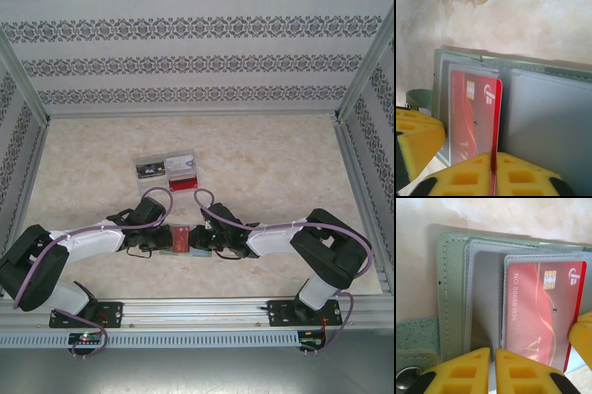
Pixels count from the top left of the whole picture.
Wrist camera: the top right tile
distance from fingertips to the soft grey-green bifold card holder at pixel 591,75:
6.7 cm
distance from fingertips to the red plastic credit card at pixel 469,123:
3.0 cm
